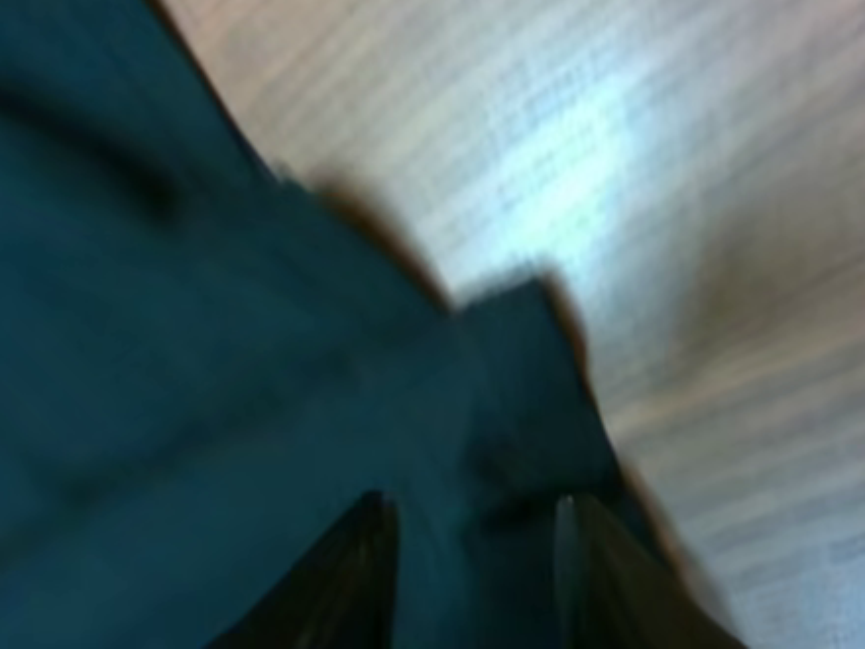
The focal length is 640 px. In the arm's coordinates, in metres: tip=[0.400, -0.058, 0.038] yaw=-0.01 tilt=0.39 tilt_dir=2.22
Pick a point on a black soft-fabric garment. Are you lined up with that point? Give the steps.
Black soft-fabric garment: pixel (158, 366)
Going straight down, the gripper lands at: (525, 428)
Error right in the image: about -0.097 m
Error up in the image: about 0.007 m
Image right, in the arm's axes = (cos(yaw), sin(yaw)) = (cos(-0.01), sin(-0.01)) = (1.000, -0.010)
Image up, in the arm's axes = (-sin(yaw), cos(yaw)) = (0.010, 1.000)
Move = error right * image right + error up * image up = -0.097 * (1.000, -0.010) + 0.007 * (0.010, 1.000) = (-0.097, 0.008) m
New position = tip + move = (0.400, -0.058) + (-0.097, 0.008) = (0.303, -0.050) m
Distance to move = sqrt((-0.097)^2 + 0.008^2) = 0.097 m
Lined up (within 0.02 m)? 0.097 >= 0.02, so no
